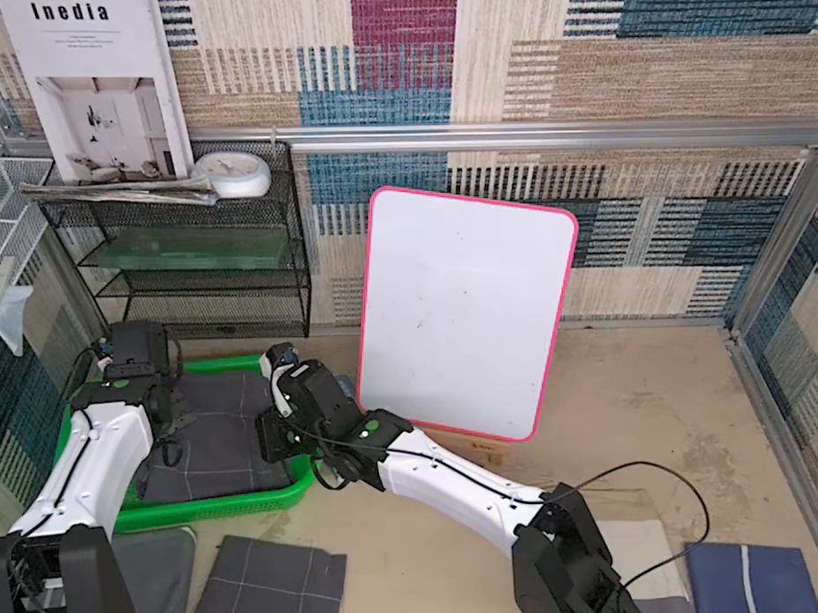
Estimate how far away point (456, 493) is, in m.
0.672
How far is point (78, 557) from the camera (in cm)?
46.5
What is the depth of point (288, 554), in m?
0.940
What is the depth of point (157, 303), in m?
1.209
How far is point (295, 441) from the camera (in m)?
0.837
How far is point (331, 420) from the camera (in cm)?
76.3
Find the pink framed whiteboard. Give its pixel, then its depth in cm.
(492, 310), 95.4 cm
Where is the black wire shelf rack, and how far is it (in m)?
(233, 266), 0.953 m
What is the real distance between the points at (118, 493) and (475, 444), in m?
0.560
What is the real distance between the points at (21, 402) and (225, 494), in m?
0.362
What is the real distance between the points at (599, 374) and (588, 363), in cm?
2.9
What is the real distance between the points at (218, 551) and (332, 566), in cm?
16.6
